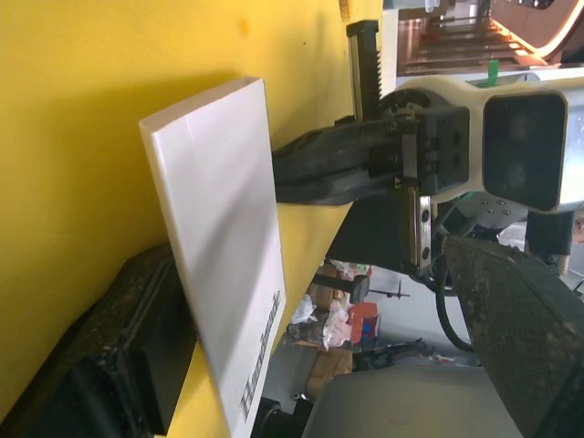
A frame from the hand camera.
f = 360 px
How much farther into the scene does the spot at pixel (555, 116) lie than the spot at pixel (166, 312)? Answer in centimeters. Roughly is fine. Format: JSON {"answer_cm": 5}
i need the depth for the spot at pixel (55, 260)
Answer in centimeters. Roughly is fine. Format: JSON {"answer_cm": 6}
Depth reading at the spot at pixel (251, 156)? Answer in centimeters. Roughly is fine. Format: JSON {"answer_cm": 9}
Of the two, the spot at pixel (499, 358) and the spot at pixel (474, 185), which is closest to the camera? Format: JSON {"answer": "spot at pixel (499, 358)"}
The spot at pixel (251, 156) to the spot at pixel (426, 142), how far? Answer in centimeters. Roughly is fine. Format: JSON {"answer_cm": 8}
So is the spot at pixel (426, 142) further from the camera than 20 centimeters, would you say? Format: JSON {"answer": false}
